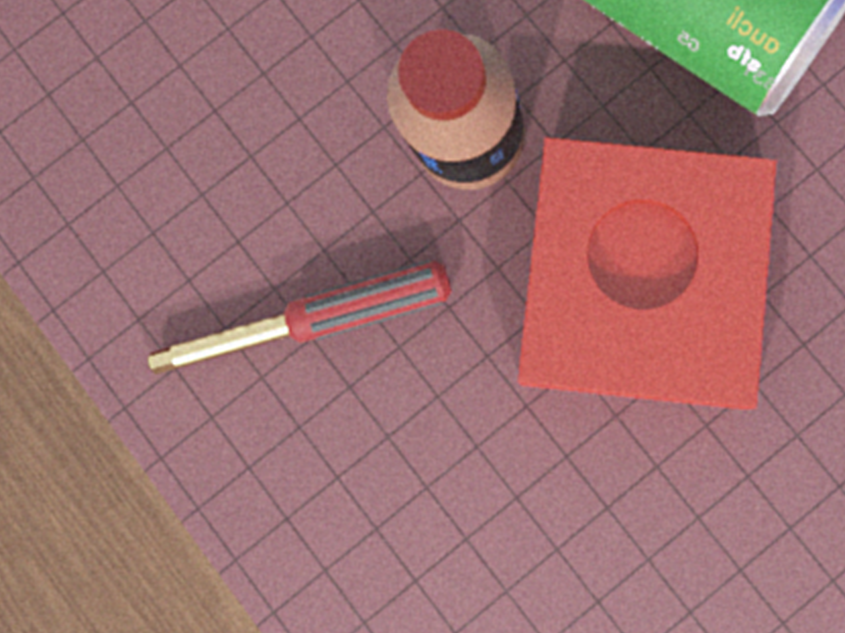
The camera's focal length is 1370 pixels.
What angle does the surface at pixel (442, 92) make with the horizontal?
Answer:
0°
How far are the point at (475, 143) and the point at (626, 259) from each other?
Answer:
83 millimetres
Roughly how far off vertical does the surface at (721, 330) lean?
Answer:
90°
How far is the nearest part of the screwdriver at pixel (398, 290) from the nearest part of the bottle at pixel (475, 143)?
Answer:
32 millimetres
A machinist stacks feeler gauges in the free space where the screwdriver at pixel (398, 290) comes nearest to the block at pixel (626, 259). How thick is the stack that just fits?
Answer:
33 millimetres
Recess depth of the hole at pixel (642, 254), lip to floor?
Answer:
10 millimetres
